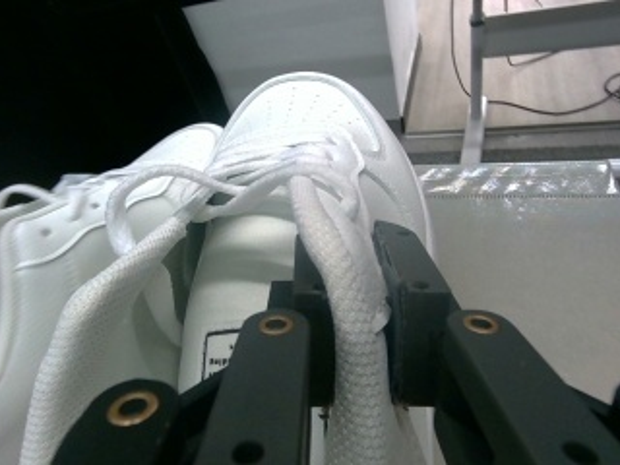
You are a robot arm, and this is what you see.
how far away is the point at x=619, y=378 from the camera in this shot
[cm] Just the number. 17.3
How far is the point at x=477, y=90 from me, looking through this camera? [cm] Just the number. 151.4
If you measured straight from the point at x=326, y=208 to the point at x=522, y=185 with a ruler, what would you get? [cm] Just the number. 20.2
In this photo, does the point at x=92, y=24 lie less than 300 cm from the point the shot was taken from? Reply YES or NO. YES.
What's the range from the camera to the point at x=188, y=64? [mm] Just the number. 1491
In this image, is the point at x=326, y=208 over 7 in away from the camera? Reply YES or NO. NO.
